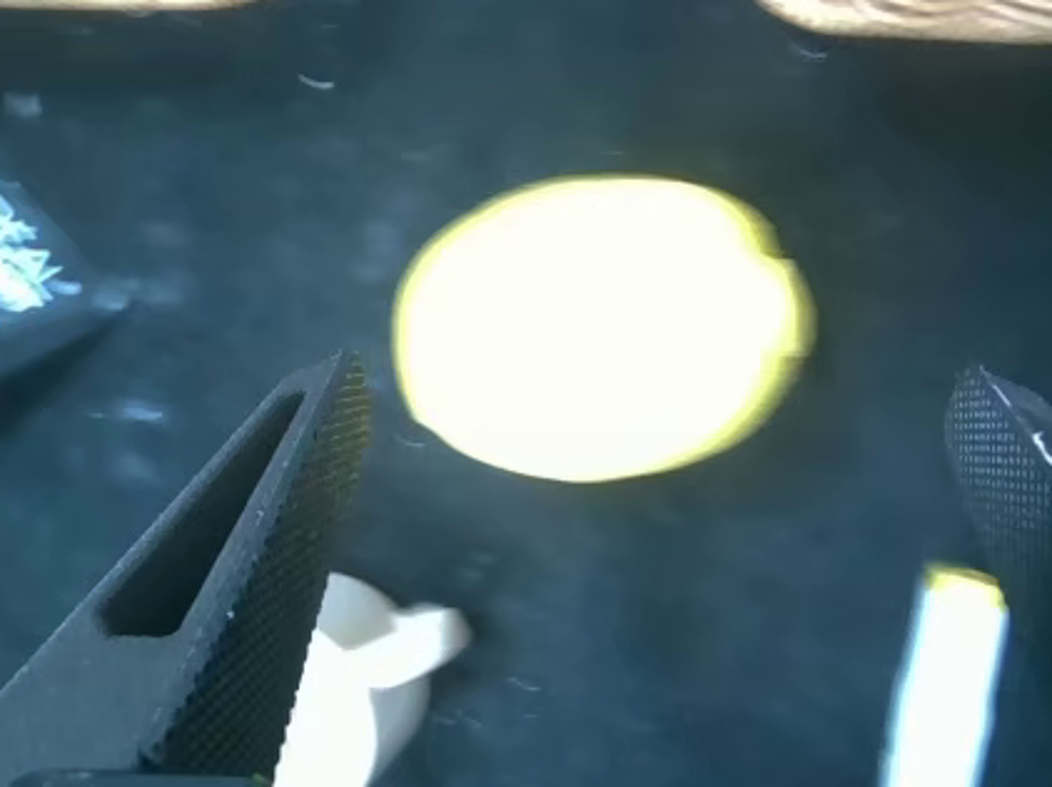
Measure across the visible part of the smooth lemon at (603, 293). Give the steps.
True span ≈ 5.8 cm
Opposite edges: (603, 175), (603, 481)
Span in pixels = 481 - 175 = 306 px
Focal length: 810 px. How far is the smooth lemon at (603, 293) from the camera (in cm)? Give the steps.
Distance from the camera = focal length · true span / span in pixels = 810 · 5.8 / 306 = 15.4 cm
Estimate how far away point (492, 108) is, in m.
0.198
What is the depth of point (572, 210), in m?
0.150
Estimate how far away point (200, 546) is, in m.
0.088
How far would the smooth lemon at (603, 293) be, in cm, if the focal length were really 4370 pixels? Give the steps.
Distance from the camera = focal length · true span / span in pixels = 4370 · 5.8 / 306 = 82.8 cm
